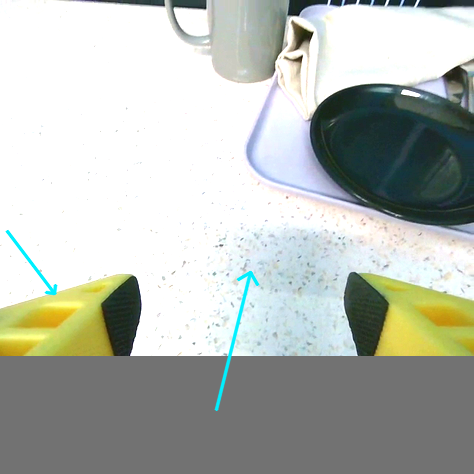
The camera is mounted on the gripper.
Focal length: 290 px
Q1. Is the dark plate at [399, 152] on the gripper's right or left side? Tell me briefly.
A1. Confirmed: right.

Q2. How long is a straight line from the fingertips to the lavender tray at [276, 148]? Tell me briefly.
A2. Around 17.1 centimeters to the lavender tray at [276, 148].

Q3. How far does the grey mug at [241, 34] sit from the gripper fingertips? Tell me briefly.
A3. 24.3 centimeters in a straight line.

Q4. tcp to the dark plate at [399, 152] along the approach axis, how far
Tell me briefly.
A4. Approx. 15.0 centimeters.

